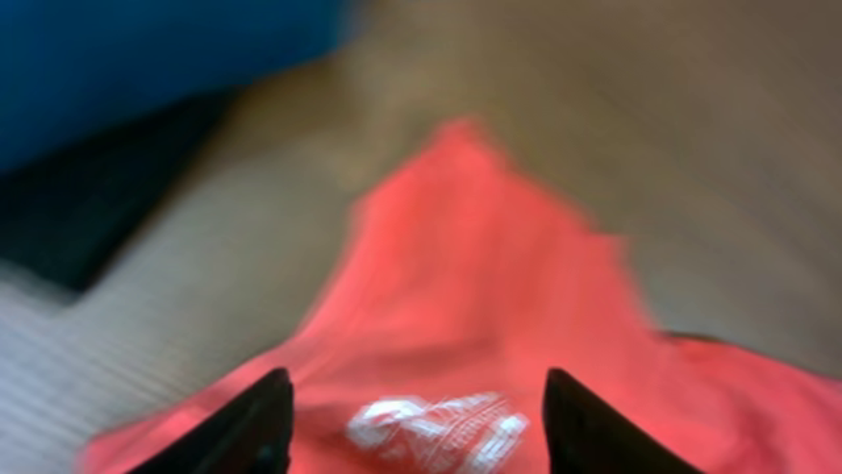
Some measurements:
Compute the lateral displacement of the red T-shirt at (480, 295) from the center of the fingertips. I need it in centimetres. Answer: Right by 3.6 centimeters.
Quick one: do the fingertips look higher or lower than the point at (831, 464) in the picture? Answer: Higher.
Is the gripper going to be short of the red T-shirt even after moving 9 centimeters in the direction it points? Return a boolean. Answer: True
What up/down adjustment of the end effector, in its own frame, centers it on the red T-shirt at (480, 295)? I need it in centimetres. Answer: Down by 7.1 centimeters.
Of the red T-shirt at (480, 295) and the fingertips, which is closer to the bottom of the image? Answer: The fingertips.
